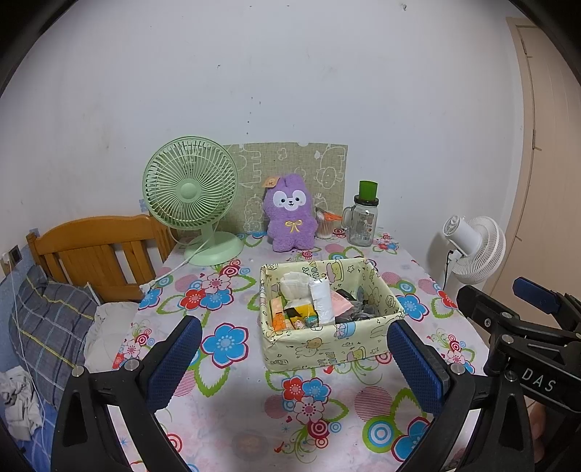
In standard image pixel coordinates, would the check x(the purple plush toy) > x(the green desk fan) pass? yes
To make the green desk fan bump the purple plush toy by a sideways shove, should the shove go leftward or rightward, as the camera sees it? rightward
